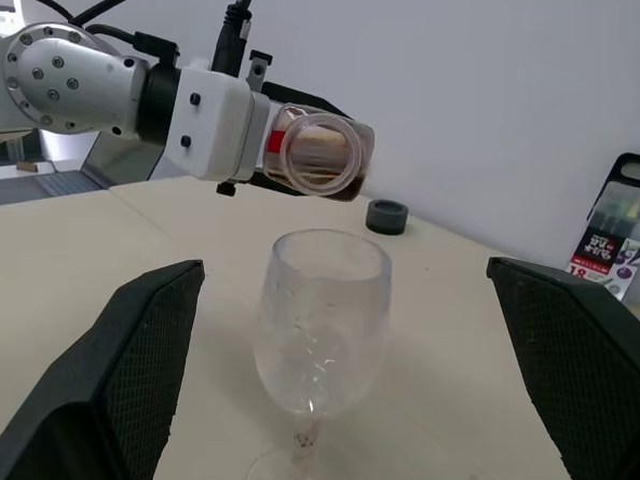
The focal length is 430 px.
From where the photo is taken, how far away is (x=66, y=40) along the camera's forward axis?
21.7 cm

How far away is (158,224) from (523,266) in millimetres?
578

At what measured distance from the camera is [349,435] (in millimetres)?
313

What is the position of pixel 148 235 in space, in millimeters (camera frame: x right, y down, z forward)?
(-231, -5, 564)

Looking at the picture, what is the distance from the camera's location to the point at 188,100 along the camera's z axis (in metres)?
0.193

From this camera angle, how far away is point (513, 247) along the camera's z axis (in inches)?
26.31

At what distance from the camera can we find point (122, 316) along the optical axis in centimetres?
6.8

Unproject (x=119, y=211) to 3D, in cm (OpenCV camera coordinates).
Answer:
(-30.1, -4.2, 62.5)

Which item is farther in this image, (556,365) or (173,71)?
(173,71)

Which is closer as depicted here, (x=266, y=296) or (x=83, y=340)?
(x=83, y=340)

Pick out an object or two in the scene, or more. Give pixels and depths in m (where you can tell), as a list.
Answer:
- bottle (315, 159): 0.200 m
- glass (320, 329)

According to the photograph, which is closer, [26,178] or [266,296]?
[266,296]

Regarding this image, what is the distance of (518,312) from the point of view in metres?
0.092

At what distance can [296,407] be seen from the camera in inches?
8.15

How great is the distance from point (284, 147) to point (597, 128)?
543 millimetres

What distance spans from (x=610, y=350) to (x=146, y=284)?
77 mm

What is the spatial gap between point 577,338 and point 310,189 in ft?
0.479

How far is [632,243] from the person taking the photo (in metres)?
0.527
